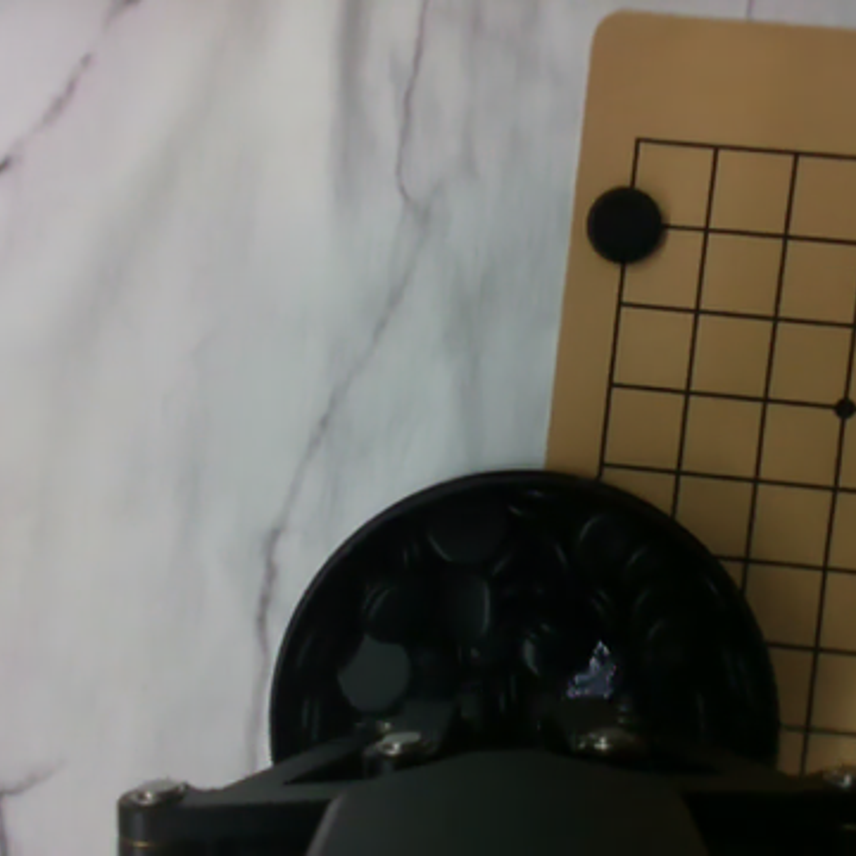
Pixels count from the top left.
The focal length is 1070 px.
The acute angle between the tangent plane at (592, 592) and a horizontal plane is 6 degrees.
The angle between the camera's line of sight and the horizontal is 83 degrees.
